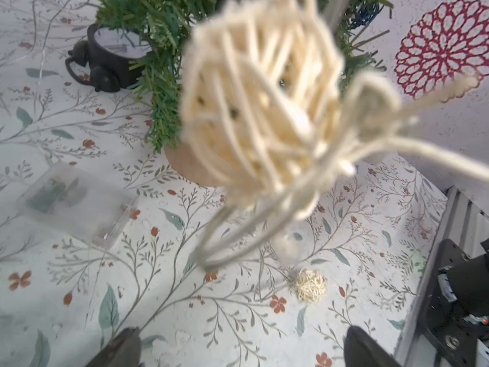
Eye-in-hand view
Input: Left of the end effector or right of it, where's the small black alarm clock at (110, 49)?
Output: left
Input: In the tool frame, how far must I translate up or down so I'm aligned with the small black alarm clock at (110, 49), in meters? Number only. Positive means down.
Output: -0.103
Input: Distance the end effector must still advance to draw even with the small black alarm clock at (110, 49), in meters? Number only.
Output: 0.309
